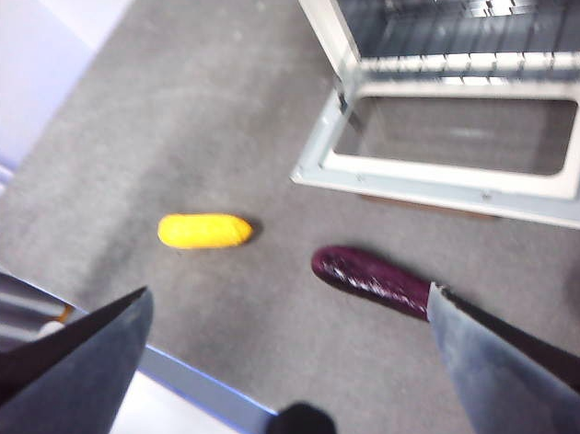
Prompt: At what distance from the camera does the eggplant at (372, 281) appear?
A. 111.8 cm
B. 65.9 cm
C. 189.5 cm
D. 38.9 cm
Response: D

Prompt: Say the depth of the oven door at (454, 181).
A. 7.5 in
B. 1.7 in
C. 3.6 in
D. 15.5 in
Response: D

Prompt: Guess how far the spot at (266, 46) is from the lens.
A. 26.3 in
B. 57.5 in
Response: A

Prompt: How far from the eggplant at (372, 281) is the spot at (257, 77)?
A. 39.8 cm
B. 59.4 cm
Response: A

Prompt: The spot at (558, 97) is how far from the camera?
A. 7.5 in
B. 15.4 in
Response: B

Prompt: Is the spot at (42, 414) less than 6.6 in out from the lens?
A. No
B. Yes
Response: B

